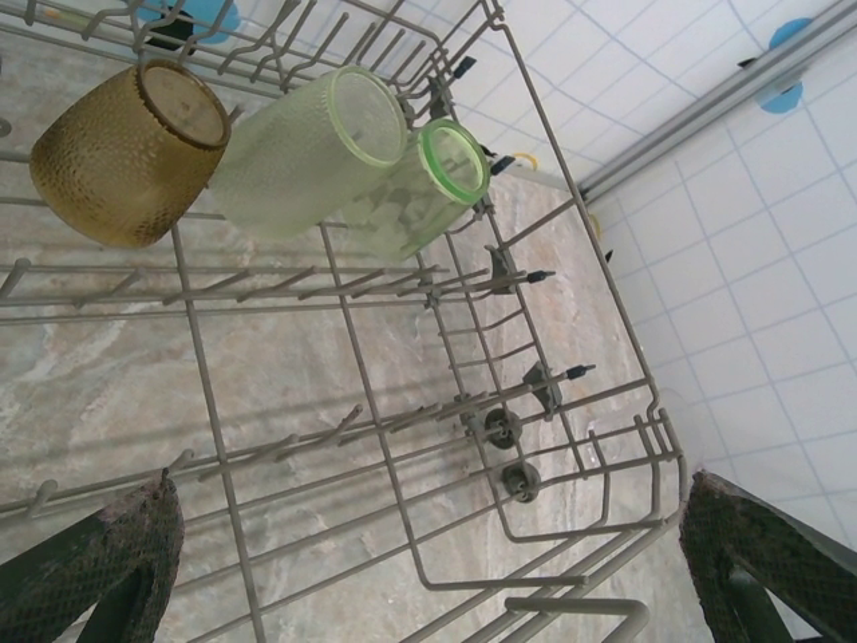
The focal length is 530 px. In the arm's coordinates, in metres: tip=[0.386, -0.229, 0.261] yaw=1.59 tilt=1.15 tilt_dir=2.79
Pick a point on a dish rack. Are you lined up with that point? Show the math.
Dish rack: at (257, 66)
Spot straight below the gripper: (122, 587)
Error right in the image ~ -0.009 m (measured parallel to the ground, though from here the point appears right of the landing spot)
Error up in the image ~ 0.386 m
Image right, in the arm's axes = (cos(yaw), sin(yaw)) = (cos(1.59), sin(1.59)) = (-0.019, 1.000)
Image up, in the arm's axes = (-sin(yaw), cos(yaw)) = (-1.000, -0.019)
Move = error right * image right + error up * image up = -0.009 * (-0.019, 1.000) + 0.386 * (-1.000, -0.019) = (-0.386, -0.016) m
Target = tip + move = (0.386, -0.229) + (-0.386, -0.016) = (0.000, -0.245) m
Length of the move = sqrt((-0.386)**2 + (-0.016)**2) = 0.386 m
Lined up (within 0.02 m)? 0.386 >= 0.02, so no
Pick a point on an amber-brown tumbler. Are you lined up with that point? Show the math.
Amber-brown tumbler: at (123, 164)
Spot straight below the gripper: (122, 587)
Error right in the image ~ -0.067 m
Error up in the image ~ 0.169 m
Image right, in the arm's axes = (cos(yaw), sin(yaw)) = (cos(1.59), sin(1.59)) = (-0.019, 1.000)
Image up, in the arm's axes = (-sin(yaw), cos(yaw)) = (-1.000, -0.019)
Move = error right * image right + error up * image up = -0.067 * (-0.019, 1.000) + 0.169 * (-1.000, -0.019) = (-0.168, -0.070) m
Target = tip + move = (0.386, -0.229) + (-0.168, -0.070) = (0.218, -0.299) m
Length of the move = sqrt((-0.168)**2 + (-0.070)**2) = 0.182 m
Lined up (within 0.02 m)? 0.182 >= 0.02, so no
